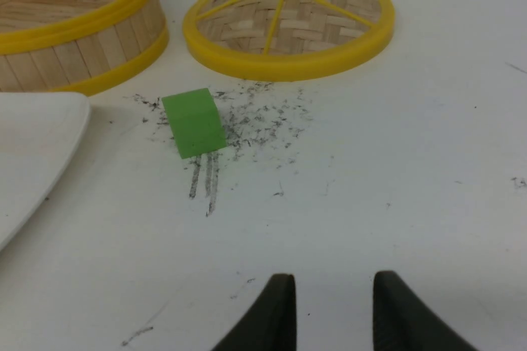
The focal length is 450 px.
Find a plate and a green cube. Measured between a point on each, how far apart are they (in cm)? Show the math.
Plate: pixel (35, 123), depth ≈ 36.6 cm
Green cube: pixel (191, 109), depth ≈ 32.6 cm
Gap in the image plane ≈ 13.5 cm
Depth gap = 36.6 - 32.6 = 4.0 cm
Straight-line distance = sqrt(gap in the image plane^2 + depth gap^2) = sqrt(13.5^2 + 4.0^2) = 14.1 cm
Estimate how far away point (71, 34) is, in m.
0.377
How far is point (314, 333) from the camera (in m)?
0.232
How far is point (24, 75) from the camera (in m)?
0.380
